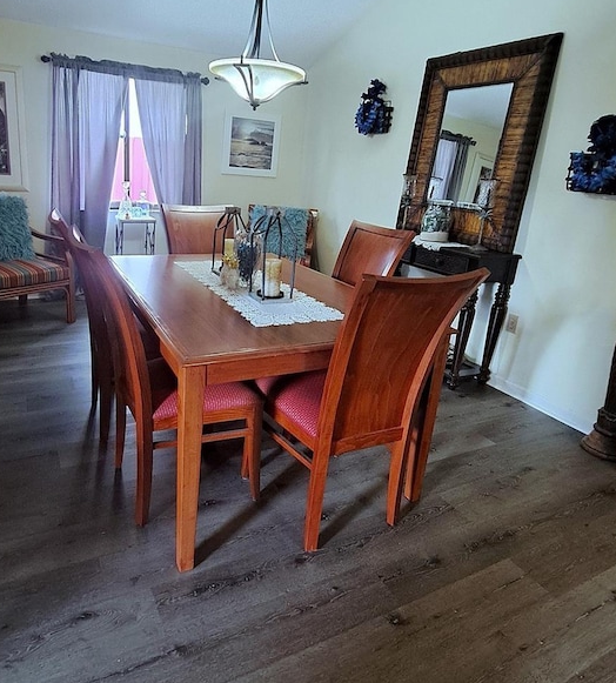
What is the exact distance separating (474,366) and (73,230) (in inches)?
105

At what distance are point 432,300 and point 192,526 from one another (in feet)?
3.37

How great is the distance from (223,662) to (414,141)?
343 centimetres

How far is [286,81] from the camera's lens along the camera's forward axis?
217 cm

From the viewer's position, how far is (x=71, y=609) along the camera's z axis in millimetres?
1534

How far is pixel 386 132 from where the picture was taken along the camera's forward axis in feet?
13.3

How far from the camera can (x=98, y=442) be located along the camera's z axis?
7.73 ft

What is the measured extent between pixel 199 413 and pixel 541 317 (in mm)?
2341

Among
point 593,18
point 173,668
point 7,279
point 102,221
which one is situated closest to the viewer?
point 173,668

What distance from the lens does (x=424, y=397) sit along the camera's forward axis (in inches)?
79.7

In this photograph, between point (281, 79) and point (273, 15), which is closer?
point (281, 79)

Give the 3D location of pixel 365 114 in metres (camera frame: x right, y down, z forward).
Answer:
(0.46, -1.82, 4.07)

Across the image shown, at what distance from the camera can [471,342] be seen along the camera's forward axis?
3596 mm

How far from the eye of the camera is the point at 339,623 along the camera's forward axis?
155cm

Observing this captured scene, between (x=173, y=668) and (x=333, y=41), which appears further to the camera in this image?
(x=333, y=41)

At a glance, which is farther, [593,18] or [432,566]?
[593,18]

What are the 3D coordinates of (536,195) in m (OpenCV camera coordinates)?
(1.36, -0.87, 3.01)

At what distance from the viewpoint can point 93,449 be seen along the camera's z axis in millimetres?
2301

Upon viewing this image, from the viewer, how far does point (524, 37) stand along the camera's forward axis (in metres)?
2.95

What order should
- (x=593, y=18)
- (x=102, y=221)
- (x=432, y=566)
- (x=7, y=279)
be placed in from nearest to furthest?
(x=432, y=566), (x=593, y=18), (x=7, y=279), (x=102, y=221)

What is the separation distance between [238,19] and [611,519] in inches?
163

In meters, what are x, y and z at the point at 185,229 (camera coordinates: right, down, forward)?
(-0.75, -0.69, 3.16)

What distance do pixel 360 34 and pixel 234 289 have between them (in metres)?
3.18
